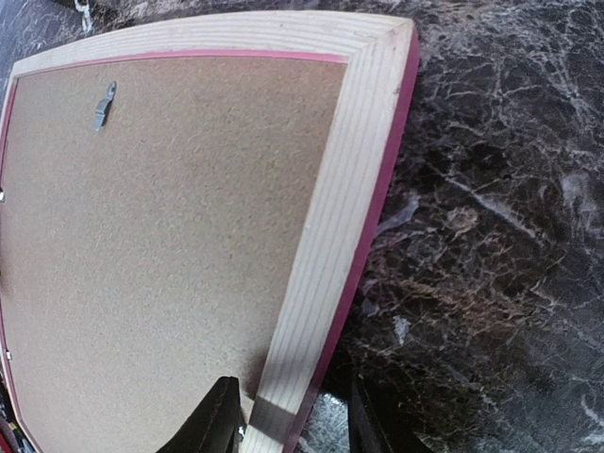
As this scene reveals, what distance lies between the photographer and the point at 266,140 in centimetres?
10.1

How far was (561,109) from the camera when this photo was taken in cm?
6.6

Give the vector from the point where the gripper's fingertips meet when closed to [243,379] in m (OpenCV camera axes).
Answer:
(-0.018, 0.003, 0.013)

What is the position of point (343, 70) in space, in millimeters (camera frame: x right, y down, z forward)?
(15, -47, 88)

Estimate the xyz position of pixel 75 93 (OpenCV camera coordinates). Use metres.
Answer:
(-0.131, -0.080, 0.152)

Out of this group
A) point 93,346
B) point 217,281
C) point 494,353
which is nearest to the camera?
point 494,353

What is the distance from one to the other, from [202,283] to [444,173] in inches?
3.47

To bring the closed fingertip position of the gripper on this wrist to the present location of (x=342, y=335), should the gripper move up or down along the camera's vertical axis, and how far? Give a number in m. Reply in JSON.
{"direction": "up", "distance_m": 0.018}

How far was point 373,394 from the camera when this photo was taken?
0.08 metres

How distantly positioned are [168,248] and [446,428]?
12.0cm

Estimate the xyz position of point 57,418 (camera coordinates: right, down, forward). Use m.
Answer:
(-0.195, 0.157, 0.184)

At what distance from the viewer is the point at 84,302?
5.77 inches

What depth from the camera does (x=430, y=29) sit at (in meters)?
0.08

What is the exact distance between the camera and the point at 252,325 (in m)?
0.10

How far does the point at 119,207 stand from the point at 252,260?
0.239 ft

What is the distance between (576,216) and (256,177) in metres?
0.10

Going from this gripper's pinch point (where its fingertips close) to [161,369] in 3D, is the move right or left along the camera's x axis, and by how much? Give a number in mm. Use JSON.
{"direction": "left", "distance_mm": 57}

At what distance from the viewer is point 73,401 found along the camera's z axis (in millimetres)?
166

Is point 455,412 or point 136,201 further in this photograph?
point 136,201

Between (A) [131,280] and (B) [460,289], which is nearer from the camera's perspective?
(B) [460,289]

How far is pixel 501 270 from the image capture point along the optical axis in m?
0.08

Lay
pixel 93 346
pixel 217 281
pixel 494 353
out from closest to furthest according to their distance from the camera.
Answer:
pixel 494 353, pixel 217 281, pixel 93 346

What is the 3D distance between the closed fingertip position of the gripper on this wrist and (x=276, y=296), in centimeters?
3.1

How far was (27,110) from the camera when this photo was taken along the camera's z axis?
0.610ft

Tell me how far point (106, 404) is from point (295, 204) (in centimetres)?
16.2

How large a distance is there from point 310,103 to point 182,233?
0.07m

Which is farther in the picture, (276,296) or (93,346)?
(93,346)
